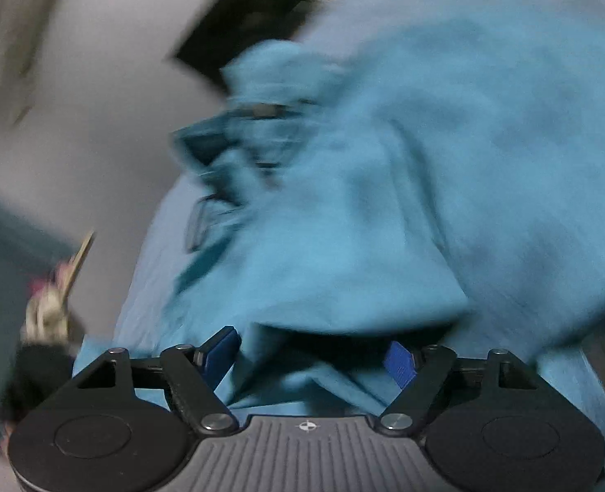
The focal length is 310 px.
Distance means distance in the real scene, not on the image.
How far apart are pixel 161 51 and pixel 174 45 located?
0.104m

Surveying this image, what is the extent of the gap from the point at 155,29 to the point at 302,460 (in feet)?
7.310

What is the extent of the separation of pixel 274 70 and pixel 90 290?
1.854m

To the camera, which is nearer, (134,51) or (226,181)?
(226,181)

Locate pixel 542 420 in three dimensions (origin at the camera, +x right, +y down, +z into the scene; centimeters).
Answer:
(5.2, 3.7, 4.2)

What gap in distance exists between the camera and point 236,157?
0.388m

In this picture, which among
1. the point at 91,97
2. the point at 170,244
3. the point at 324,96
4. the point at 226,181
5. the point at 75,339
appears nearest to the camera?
the point at 324,96

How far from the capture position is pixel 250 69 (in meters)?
0.376

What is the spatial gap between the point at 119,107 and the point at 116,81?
21.6 centimetres

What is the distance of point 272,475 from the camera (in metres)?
0.041

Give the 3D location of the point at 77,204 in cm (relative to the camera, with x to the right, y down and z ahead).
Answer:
(-164.0, -32.5, 177.5)

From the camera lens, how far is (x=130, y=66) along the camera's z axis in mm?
1608

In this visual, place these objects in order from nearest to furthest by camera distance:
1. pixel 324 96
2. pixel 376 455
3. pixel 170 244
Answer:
pixel 376 455
pixel 324 96
pixel 170 244

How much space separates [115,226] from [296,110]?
2073 mm

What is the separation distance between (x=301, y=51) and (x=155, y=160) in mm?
2179

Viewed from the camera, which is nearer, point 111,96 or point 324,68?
point 324,68

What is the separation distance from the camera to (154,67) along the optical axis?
1638 millimetres

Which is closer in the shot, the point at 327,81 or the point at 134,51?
the point at 327,81

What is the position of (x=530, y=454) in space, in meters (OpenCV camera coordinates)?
(0.042, 0.038, 0.035)

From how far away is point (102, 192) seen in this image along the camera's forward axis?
1.967 metres

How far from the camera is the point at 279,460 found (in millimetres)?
45

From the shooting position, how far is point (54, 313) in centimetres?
124.4

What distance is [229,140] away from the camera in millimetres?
424
